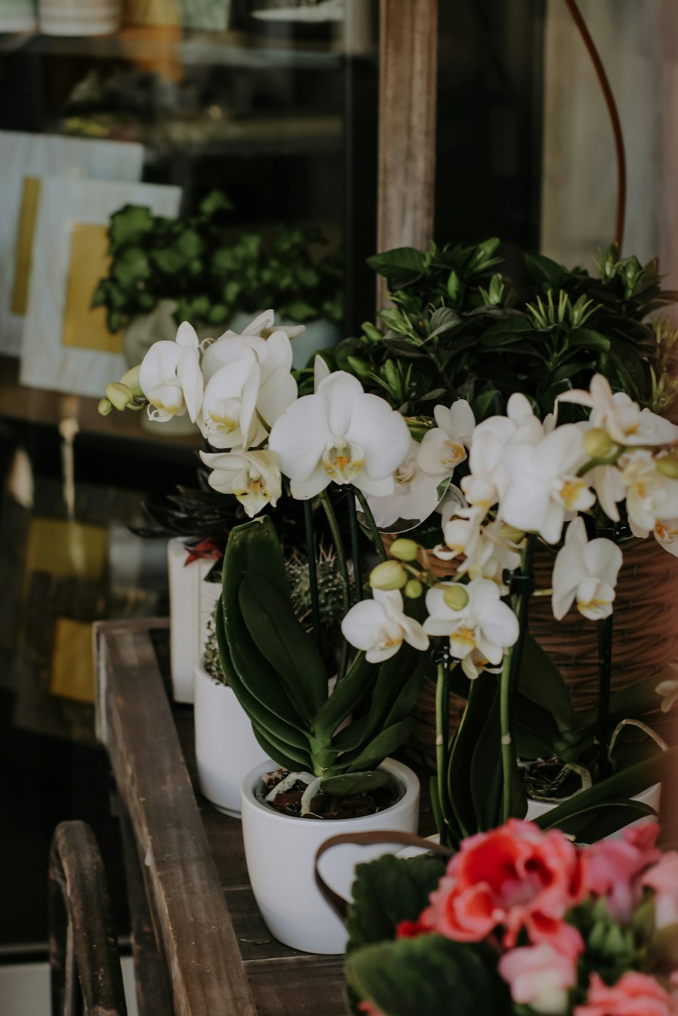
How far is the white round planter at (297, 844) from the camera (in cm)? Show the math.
Edges: (274, 763), (275, 938)
Real size ~ 12.7 cm
Size in the image = sqrt((275 - 274)**2 + (938 - 763)**2) = 175 px
Focal length ~ 2470 px
Depth = focal length * real size / size in the image = 2470 * 12.7 / 175 = 179.3 cm
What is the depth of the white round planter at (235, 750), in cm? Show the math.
Edges: (199, 666), (239, 816)
Real size ~ 12.5 cm
Size in the image = sqrt((239 - 199)**2 + (816 - 666)**2) = 155 px
Depth = focal length * real size / size in the image = 2470 * 12.5 / 155 = 199.2 cm
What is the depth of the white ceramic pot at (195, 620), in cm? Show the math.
Edges: (183, 539), (187, 704)
Real size ~ 14.6 cm
Size in the image = sqrt((187 - 183)**2 + (704 - 539)**2) = 165 px
Depth = focal length * real size / size in the image = 2470 * 14.6 / 165 = 218.6 cm
